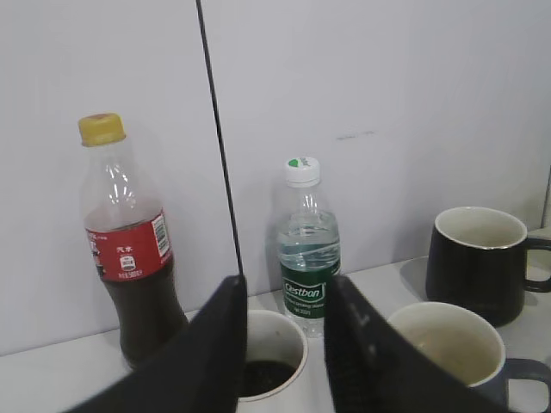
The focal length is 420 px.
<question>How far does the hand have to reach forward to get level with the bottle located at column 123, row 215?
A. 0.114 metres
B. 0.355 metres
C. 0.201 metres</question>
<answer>C</answer>
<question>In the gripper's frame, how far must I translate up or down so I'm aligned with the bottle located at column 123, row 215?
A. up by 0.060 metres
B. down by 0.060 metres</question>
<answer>B</answer>
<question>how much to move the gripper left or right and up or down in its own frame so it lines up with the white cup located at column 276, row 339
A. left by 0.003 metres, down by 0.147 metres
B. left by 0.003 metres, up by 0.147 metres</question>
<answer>A</answer>
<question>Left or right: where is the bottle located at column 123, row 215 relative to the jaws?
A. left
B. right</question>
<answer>A</answer>
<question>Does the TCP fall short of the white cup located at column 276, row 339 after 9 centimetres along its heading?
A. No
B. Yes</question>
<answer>B</answer>
